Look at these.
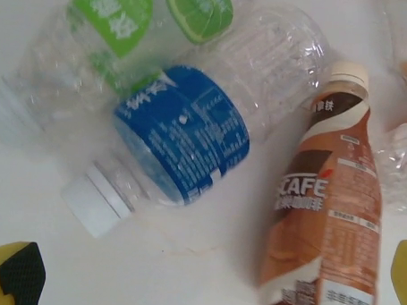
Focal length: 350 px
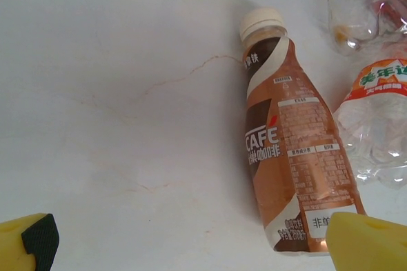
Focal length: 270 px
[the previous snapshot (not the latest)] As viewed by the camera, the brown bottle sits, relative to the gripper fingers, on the right.
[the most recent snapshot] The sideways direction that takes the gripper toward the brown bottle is right.
